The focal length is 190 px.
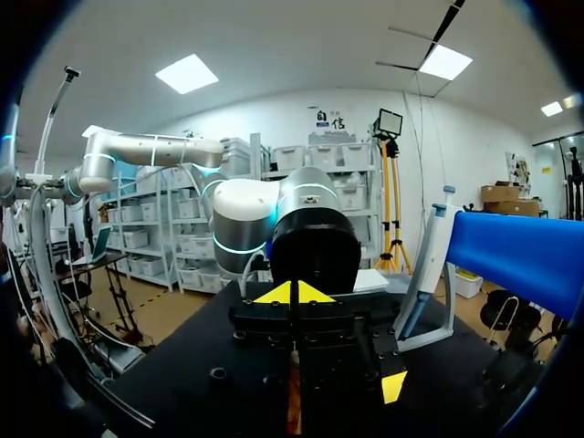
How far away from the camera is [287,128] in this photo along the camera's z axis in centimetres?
232.0

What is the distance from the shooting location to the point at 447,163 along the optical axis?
207.4 cm

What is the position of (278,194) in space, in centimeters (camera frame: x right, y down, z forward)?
(-2.7, -2.9, 30.2)

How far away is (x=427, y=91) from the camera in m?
1.93

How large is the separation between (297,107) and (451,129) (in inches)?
94.48

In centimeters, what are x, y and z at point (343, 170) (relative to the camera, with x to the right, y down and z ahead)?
(44.1, -39.9, 171.9)

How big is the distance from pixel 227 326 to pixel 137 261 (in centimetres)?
298.1

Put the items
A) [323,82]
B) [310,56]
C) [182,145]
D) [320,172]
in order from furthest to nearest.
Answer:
[323,82], [310,56], [182,145], [320,172]

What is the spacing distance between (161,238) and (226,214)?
7.745ft

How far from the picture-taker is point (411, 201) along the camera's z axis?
215.2 centimetres

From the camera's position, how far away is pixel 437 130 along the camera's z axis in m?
2.07

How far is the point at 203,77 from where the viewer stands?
5.362 ft

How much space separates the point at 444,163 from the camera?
2.08m

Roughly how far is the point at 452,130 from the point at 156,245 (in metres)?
5.08

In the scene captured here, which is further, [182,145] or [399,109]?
[399,109]

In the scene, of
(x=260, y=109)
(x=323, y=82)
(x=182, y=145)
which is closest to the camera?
(x=182, y=145)

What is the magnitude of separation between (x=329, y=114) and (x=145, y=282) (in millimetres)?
3668

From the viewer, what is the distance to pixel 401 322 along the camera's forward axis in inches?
10.04

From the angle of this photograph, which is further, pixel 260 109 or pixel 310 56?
pixel 260 109

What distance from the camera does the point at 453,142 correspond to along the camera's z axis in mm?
2040

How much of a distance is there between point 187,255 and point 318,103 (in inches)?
99.73

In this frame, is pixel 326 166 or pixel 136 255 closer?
pixel 326 166

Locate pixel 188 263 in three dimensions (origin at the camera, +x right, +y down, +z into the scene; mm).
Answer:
(-1464, 682, 2272)
